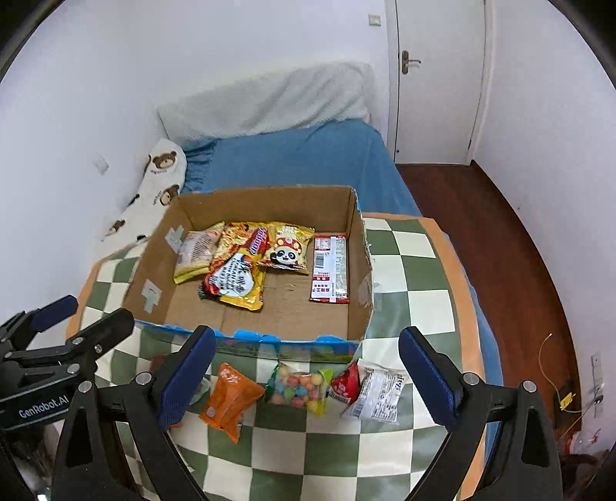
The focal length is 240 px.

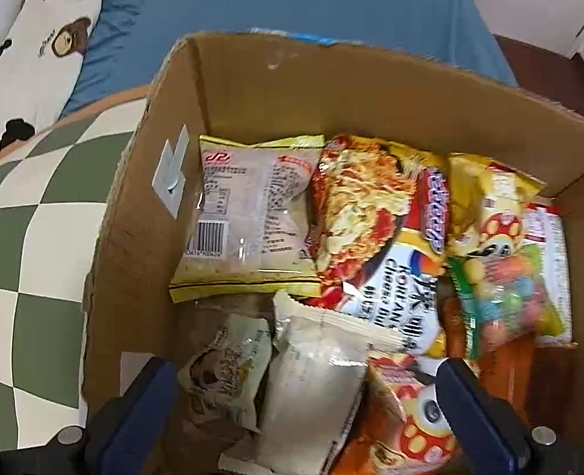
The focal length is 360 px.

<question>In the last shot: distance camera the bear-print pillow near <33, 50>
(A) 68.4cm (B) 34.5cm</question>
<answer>A</answer>
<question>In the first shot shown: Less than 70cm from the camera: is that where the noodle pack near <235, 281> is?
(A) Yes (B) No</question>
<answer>A</answer>
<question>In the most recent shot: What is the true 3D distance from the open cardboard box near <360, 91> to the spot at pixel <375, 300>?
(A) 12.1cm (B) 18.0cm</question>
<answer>A</answer>
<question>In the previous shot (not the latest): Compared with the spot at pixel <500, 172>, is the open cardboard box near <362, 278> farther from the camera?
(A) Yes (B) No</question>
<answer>B</answer>
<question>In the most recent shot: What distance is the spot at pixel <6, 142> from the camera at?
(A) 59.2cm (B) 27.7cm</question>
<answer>A</answer>
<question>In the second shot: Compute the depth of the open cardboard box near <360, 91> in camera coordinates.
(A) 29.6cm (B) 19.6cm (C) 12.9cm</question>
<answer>B</answer>
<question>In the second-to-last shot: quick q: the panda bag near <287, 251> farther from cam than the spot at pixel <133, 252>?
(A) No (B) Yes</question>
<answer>A</answer>
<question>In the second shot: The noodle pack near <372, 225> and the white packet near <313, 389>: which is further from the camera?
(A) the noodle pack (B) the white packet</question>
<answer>A</answer>
